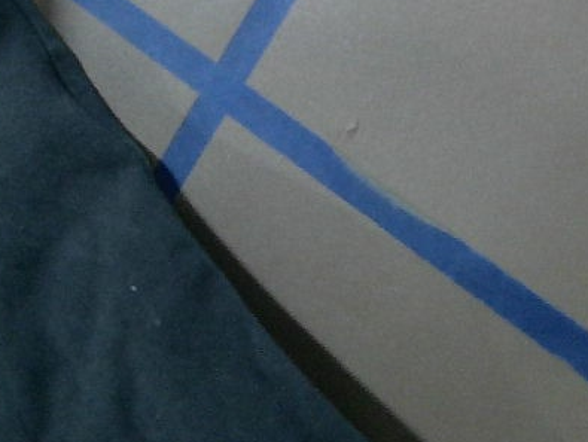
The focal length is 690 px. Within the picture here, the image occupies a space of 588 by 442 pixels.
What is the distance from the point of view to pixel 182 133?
195mm

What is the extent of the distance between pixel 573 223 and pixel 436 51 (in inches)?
2.10

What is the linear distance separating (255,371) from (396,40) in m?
0.09

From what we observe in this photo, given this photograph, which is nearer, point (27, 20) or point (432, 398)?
point (432, 398)

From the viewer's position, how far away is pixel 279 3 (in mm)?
183

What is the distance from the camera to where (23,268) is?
185 mm

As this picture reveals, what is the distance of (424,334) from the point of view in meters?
0.18

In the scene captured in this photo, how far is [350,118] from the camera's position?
17.9 cm

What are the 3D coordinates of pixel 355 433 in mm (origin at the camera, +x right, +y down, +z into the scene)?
(15, 51, 169)

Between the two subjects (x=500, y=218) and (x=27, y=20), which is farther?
(x=27, y=20)

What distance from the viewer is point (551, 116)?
0.536 feet

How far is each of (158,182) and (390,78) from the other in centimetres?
7.3

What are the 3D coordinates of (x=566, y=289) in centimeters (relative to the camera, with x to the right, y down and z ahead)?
(6.5, 1.6, 16.6)

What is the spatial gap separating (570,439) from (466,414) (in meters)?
0.03

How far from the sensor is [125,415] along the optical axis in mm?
179

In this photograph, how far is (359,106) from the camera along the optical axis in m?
0.18

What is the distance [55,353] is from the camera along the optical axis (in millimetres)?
183

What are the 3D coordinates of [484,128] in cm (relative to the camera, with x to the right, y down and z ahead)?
(4.7, -2.3, 16.8)

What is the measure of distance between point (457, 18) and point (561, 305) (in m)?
0.07

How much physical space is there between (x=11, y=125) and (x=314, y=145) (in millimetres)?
85
